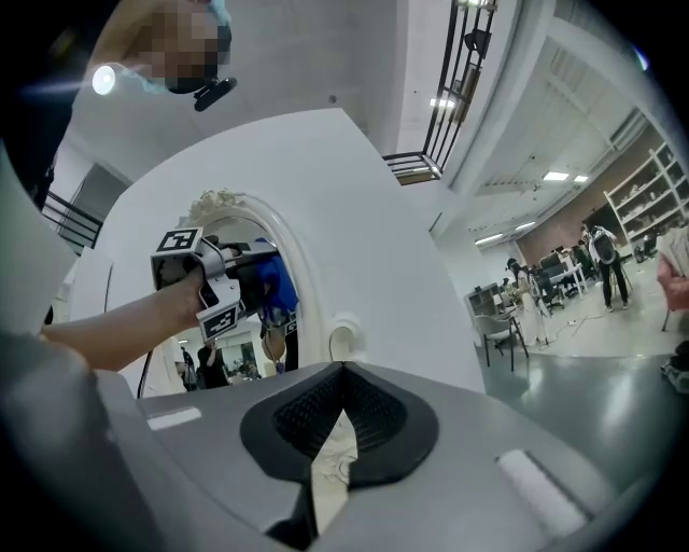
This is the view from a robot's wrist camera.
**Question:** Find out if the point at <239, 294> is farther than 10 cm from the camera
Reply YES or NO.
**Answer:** YES

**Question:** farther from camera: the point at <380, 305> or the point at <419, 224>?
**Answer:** point at <419, 224>

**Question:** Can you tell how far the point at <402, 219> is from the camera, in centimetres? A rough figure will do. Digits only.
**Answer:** 33

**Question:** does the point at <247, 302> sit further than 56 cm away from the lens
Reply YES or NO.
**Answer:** NO

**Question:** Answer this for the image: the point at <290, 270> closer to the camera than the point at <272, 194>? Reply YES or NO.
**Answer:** YES

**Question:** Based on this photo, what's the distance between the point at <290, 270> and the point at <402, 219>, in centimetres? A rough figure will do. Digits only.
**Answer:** 25

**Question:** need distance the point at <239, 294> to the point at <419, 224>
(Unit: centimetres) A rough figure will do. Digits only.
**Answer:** 35

